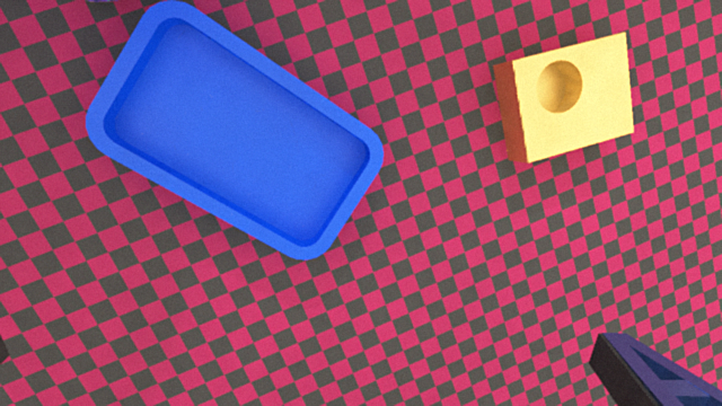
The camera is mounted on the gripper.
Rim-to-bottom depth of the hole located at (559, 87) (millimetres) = 14
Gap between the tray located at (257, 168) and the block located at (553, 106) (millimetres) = 79
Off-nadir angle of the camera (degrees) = 15
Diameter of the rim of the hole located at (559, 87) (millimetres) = 28
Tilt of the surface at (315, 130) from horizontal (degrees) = 0
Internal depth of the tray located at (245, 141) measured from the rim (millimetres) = 13
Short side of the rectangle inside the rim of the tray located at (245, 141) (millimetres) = 65
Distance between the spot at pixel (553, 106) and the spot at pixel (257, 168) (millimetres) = 174
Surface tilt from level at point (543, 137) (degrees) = 0
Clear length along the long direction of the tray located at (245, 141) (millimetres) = 116
